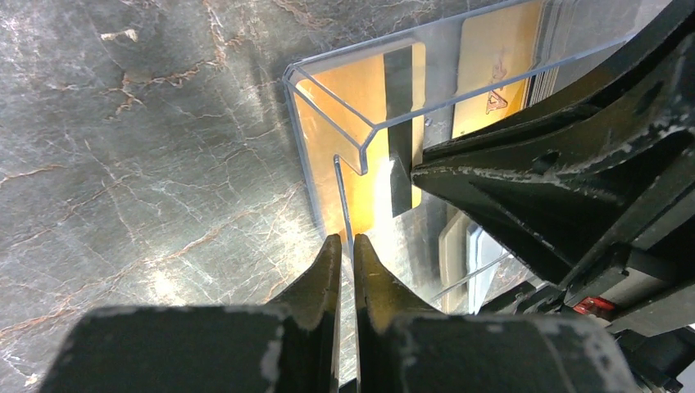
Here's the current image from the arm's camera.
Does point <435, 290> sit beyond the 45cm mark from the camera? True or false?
False
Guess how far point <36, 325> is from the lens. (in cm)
13.8
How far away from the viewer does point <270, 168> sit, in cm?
15.2
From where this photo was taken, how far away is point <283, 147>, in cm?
14.9
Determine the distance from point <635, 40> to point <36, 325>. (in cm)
22.7
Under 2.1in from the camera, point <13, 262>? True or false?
False
